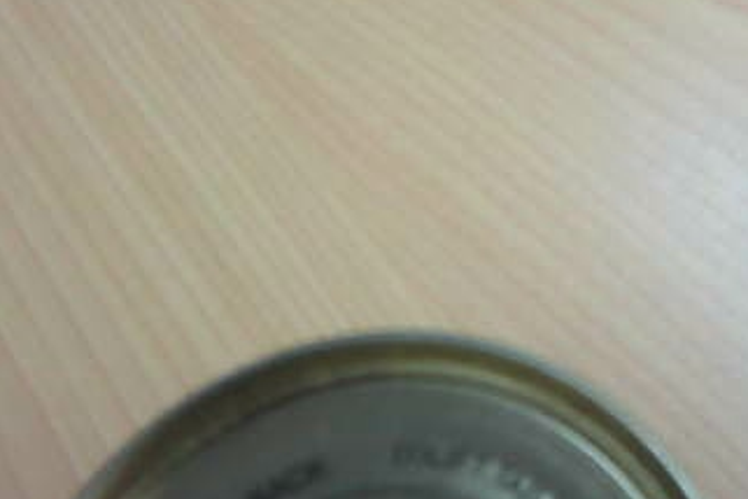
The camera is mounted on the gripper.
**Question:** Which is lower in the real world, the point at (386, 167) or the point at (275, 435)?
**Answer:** The point at (386, 167)

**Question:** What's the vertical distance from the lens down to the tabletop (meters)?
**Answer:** 0.160 meters

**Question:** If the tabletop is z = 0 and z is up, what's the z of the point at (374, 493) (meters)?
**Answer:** 0.074 meters

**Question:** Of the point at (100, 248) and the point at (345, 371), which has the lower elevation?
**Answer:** The point at (100, 248)

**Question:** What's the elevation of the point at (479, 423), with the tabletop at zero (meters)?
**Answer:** 0.075 meters

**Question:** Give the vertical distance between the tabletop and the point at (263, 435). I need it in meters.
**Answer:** 0.074 meters

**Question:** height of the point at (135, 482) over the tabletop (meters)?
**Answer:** 0.074 meters

